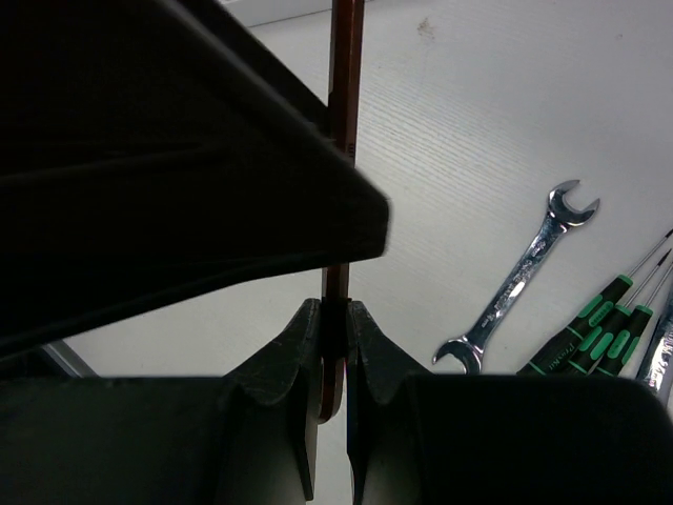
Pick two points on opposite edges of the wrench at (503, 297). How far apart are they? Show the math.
Physical size ≈ 13.3 cm
Endpoints: (459, 360), (569, 207)
Apparent size = √((569 − 459)² + (360 − 207)²) = 188 px
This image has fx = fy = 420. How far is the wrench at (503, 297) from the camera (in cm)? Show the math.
Depth = focal length × physical size / apparent size = 420 × 13.3 / 188 = 29.7 cm
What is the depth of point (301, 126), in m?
0.07
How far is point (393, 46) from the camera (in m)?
0.34
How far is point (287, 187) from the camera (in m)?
0.07
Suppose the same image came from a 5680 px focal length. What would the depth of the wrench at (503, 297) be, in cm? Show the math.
Depth = focal length × physical size / apparent size = 5680 × 13.3 / 188 = 401.8 cm
